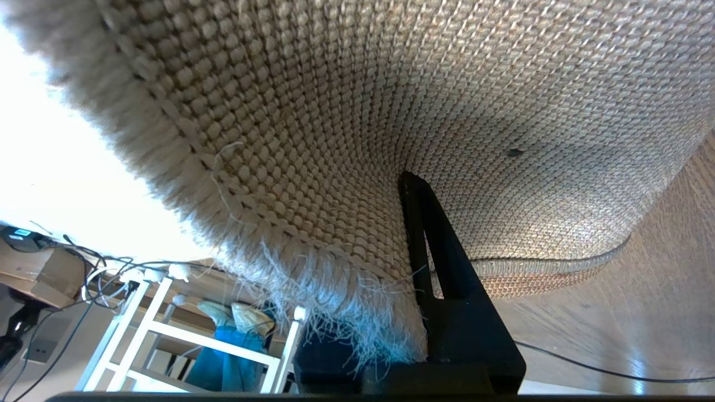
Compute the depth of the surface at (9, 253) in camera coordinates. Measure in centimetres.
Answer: 99.9
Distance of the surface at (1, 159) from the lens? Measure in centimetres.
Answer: 48.1
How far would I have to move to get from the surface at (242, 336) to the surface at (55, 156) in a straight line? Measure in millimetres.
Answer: 1053
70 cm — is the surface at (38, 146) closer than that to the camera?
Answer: Yes.
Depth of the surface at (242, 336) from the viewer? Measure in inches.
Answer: 53.0
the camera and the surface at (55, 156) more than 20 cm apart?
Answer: Yes.
